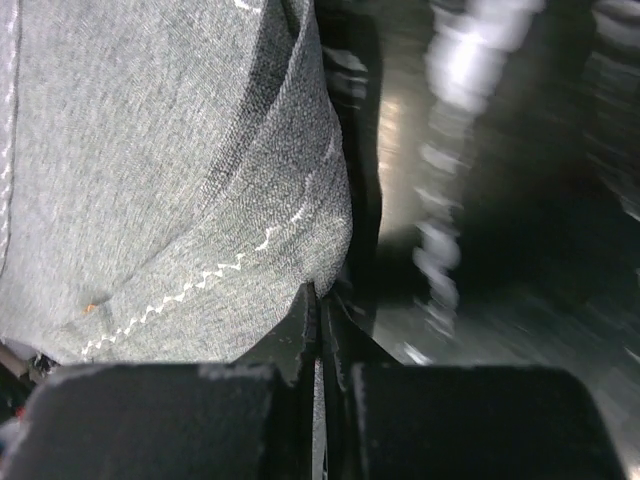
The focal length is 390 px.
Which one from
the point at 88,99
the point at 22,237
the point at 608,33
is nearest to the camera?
the point at 608,33

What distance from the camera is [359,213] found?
0.434 ft

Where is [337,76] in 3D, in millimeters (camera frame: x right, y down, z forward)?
(4, -51, 119)

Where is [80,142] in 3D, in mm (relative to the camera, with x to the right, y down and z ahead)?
(-130, -54, 206)

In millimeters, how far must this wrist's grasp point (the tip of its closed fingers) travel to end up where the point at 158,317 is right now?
100

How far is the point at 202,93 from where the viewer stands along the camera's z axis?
0.490 ft

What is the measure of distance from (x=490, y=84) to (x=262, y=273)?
0.329ft

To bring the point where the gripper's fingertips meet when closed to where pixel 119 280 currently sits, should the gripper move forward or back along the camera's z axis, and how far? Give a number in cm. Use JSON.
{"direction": "forward", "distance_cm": 7.4}

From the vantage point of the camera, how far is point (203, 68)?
0.14 m

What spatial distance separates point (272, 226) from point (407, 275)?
0.165 feet

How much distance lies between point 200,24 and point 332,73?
58 mm

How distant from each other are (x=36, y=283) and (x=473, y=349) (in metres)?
0.31

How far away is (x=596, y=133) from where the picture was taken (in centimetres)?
9.0

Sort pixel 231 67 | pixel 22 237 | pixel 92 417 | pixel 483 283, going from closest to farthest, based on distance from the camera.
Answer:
pixel 92 417
pixel 483 283
pixel 231 67
pixel 22 237

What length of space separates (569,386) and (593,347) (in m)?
0.09

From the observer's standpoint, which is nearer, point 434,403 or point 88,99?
point 434,403

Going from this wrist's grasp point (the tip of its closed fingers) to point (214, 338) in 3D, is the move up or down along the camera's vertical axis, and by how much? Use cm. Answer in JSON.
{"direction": "down", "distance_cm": 2.5}

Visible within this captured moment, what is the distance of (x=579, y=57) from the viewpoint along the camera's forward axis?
0.09 metres

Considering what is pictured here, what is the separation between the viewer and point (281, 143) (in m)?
0.13

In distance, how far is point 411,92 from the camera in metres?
0.11

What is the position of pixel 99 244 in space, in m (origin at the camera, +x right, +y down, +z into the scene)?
(-0.129, 0.000, 0.223)

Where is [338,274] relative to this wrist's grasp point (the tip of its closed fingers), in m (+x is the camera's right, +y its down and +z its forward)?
(0.007, -0.008, -0.003)

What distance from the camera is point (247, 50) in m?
0.13

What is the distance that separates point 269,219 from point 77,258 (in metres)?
0.17

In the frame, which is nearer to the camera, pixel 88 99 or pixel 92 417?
pixel 92 417

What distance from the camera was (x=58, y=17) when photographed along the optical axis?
182mm

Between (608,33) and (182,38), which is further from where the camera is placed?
(182,38)
